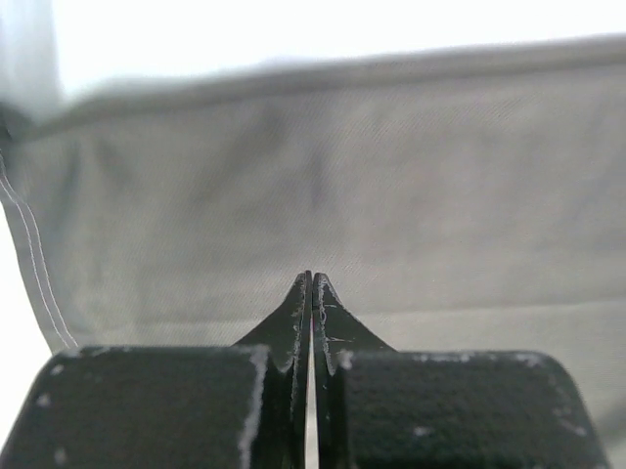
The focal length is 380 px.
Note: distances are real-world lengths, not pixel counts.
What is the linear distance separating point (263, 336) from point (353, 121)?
99mm

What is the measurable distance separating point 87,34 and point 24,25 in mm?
24

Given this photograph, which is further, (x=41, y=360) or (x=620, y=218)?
(x=41, y=360)

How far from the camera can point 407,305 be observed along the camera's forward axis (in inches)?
7.08

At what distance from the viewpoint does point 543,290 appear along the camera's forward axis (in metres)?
0.171

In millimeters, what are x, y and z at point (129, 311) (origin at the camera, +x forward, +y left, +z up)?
(195, 94, -39)

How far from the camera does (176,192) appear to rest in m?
0.168

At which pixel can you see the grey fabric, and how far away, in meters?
[333, 186], 0.162 meters

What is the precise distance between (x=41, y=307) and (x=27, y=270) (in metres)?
0.022

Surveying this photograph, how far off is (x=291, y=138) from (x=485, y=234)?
0.093 metres

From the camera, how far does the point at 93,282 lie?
19.0 centimetres

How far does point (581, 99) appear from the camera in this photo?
0.141m

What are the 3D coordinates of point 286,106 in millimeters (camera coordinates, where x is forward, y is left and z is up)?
(152, 10, 51)

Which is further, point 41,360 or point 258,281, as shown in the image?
point 41,360

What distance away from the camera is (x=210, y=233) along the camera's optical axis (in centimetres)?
17.4

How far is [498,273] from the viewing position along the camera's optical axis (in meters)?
0.170

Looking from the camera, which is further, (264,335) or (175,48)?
(175,48)

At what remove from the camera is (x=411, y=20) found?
0.138m
